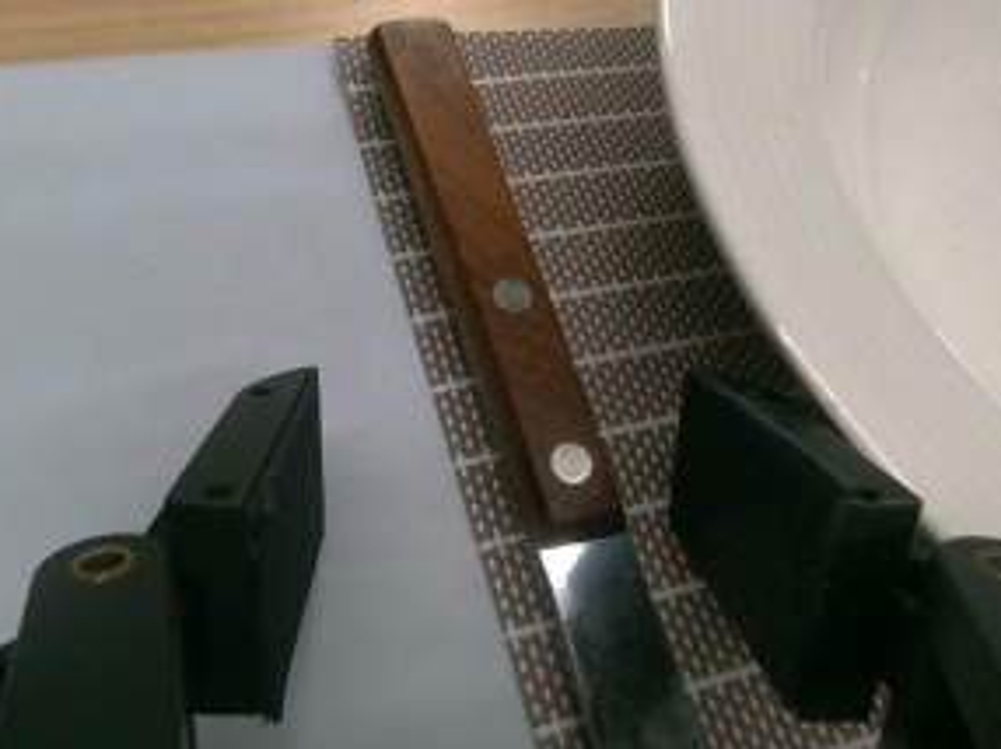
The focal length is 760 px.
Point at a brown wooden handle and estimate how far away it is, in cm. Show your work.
Position in the image: (463, 190)
Edge pixels: (451, 294), (538, 264)
Apparent span = sqrt((538 - 451)^2 + (294 - 264)^2) = 92 px
True span ≈ 1.5 cm
Distance from the camera = focal length * true span / apparent span = 760 * 1.5 / 92 = 12.4 cm
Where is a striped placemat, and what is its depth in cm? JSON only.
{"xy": [656, 320], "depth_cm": 13.0}
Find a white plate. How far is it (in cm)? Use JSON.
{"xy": [925, 145], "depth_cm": 14.3}
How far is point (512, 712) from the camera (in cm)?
10.1
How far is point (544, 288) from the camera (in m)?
0.120
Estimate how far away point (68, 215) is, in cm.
12.7
